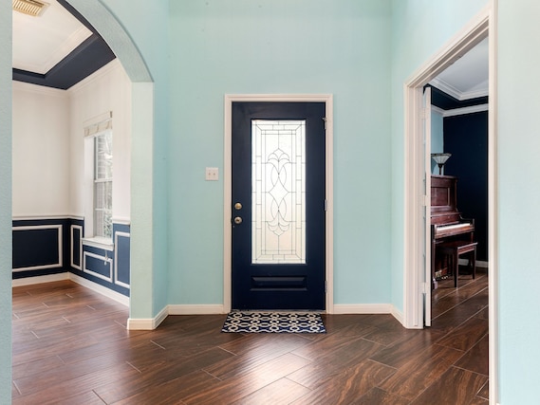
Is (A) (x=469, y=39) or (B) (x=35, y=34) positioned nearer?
(A) (x=469, y=39)

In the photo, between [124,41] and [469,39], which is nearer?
[469,39]

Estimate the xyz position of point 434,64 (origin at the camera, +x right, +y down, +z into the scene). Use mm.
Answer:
(1151, -971, 2277)

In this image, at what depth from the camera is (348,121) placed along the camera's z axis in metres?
3.12

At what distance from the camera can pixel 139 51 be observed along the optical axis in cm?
251

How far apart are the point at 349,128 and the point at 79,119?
363cm

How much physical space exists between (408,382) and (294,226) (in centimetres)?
159

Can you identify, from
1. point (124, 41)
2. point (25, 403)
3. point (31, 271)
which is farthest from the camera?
point (31, 271)

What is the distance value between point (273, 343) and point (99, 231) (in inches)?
119

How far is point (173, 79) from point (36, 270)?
10.9 ft

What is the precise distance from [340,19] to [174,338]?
3.20 metres

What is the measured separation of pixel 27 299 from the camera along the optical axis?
146 inches

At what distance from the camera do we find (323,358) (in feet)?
7.27

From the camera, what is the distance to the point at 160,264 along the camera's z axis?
9.64 ft

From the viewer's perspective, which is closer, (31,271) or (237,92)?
(237,92)

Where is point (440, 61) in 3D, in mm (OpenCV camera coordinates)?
(1165, -964, 2214)

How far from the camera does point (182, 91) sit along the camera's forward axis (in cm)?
312

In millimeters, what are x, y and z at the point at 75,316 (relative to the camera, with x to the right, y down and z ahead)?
(-1868, 1094, 3145)

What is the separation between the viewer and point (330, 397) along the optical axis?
5.83 ft

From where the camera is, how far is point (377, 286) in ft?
10.2

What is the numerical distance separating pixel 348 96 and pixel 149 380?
281cm

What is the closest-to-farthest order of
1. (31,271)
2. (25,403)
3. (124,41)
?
1. (25,403)
2. (124,41)
3. (31,271)

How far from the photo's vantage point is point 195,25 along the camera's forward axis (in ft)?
10.2
